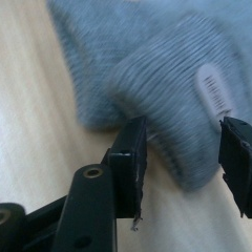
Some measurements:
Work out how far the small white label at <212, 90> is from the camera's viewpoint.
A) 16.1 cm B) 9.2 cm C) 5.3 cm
B)
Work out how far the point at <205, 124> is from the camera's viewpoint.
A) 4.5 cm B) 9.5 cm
B)
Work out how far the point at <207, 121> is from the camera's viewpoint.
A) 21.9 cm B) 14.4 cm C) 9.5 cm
C)
